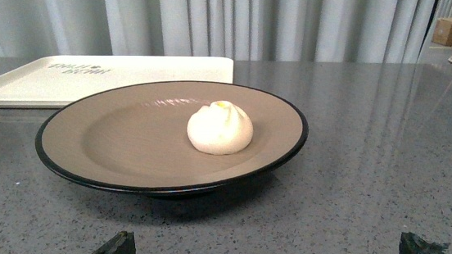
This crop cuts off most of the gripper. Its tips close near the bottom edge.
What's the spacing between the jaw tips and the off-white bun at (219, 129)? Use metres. roughly 0.177 metres
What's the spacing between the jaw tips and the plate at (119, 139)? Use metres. roughly 0.234 metres
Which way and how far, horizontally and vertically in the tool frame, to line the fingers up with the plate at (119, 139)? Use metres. 0.113 metres left, 0.057 metres down
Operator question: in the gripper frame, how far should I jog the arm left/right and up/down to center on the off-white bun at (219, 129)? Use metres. 0.020 metres left, 0.037 metres down
